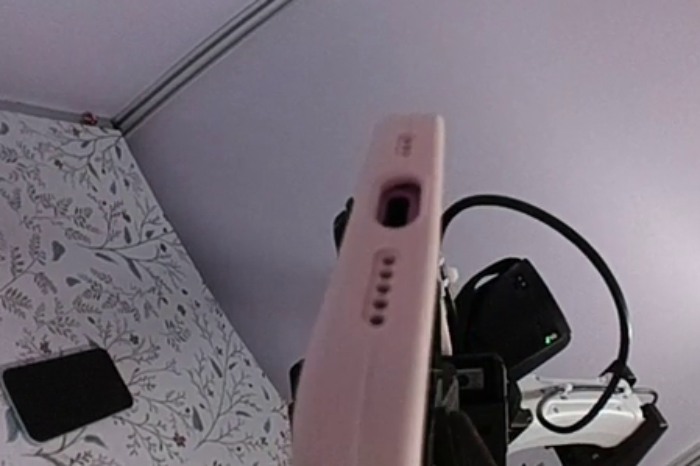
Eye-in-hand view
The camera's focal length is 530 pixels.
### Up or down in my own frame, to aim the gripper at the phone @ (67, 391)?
down

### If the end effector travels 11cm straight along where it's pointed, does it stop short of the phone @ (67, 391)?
yes

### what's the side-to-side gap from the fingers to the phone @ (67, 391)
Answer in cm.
left: 29.8cm

